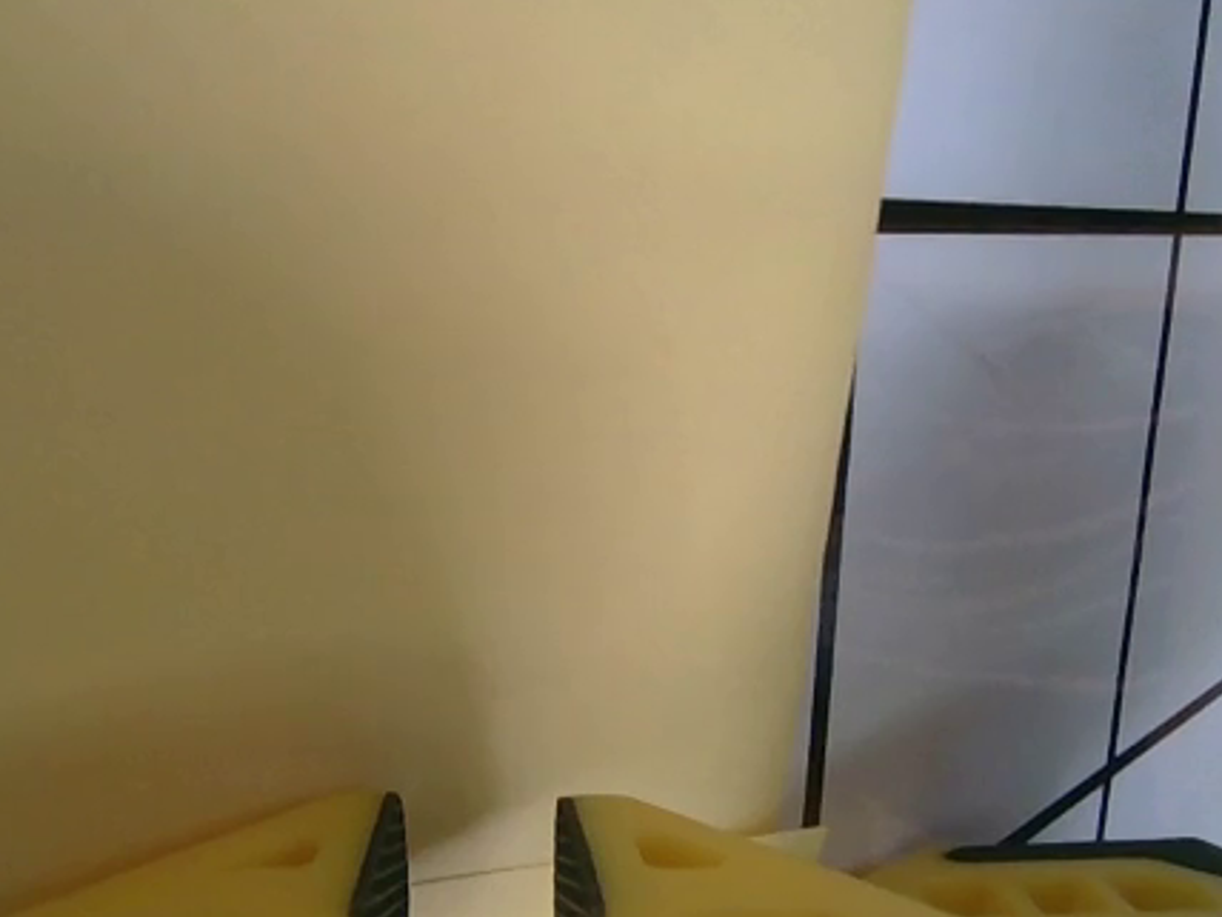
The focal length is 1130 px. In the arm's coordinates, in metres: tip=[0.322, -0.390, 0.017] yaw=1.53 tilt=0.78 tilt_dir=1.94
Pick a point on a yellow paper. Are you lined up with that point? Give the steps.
Yellow paper: at (395, 138)
Where the gripper would land if lowered straight down: (430, 815)
Error right in the image ≈ -0.004 m
Error up in the image ≈ 0.057 m
Image right, in the arm's axes = (cos(yaw), sin(yaw)) = (cos(1.53), sin(1.53)) = (0.041, 0.999)
Image up, in the arm's axes = (-sin(yaw), cos(yaw)) = (-0.999, 0.041)
Move = error right × image right + error up × image up = -0.004 × (0.041, 0.999) + 0.057 × (-0.999, 0.041) = (-0.057, -0.002) m
Goal = tip + move = (0.322, -0.390) + (-0.057, -0.002) = (0.265, -0.392) m
Distance to move = √((-0.057)² + (-0.002)²) = 0.057 m
Lined up (within 0.02 m)? 0.057 ≥ 0.02, so no
